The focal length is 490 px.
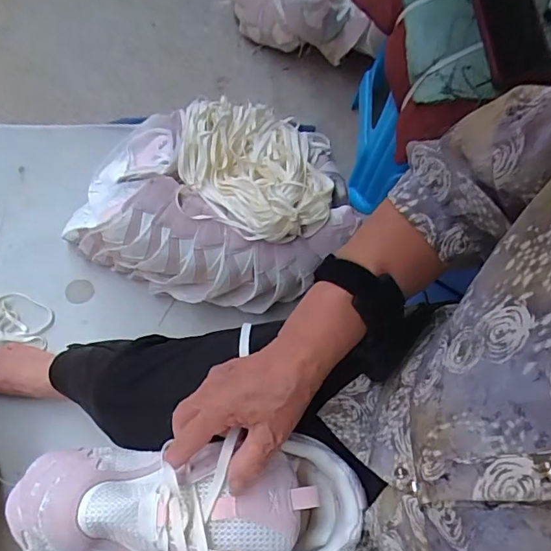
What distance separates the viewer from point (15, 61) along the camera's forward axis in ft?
3.72

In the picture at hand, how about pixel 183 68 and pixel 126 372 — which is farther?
pixel 183 68

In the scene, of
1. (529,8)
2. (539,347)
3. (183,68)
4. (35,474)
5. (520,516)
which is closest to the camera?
(520,516)

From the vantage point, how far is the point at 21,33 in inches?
45.20

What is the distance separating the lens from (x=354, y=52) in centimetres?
106.6

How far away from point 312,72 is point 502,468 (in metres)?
1.04

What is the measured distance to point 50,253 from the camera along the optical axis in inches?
34.46

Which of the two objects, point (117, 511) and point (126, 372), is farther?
point (126, 372)

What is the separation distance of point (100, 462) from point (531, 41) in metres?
0.77

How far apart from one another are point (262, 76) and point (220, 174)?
1.492ft

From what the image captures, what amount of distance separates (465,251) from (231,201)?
0.46 metres

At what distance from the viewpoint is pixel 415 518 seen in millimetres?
310

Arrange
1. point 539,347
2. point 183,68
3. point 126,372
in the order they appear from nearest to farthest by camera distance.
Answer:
1. point 539,347
2. point 126,372
3. point 183,68

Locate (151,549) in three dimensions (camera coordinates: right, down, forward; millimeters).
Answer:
(-93, 206, 350)

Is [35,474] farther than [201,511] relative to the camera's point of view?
Yes

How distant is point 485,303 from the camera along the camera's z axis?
28.7 cm

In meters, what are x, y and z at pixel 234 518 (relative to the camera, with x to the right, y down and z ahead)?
(-0.031, 0.183, 0.354)

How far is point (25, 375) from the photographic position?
0.74 m

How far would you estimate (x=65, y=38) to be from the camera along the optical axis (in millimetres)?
1142

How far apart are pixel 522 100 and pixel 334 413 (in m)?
0.27

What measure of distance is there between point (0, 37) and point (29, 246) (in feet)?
1.91

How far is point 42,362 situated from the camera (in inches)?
29.86

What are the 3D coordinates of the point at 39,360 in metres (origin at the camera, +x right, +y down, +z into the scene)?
(-0.380, 0.137, 0.766)
